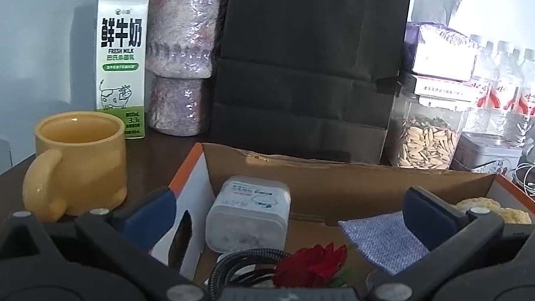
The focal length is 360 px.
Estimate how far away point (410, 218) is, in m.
0.127
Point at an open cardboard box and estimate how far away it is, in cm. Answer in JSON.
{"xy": [340, 178], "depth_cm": 34.1}
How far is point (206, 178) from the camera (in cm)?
32.8
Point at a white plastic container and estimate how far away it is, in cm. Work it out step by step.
Position in the image: (247, 213)
Opposite edges: (208, 212), (288, 221)
Size in the image = sqrt((288 - 208)^2 + (221 - 212)^2) = 81 px
Actual size ≈ 6.2 cm
Depth = focal length * actual size / size in the image = 360 * 6.2 / 81 = 27.6 cm
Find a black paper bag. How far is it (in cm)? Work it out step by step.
Position in the image: (312, 42)
Opposite edges: (227, 6), (403, 32)
Size in the image = sqrt((403 - 227)^2 + (32 - 6)^2) = 178 px
Actual size ≈ 24.8 cm
Depth = focal length * actual size / size in the image = 360 * 24.8 / 178 = 50.2 cm
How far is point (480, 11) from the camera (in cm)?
56.6
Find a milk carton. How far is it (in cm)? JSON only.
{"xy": [121, 54], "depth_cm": 44.3}
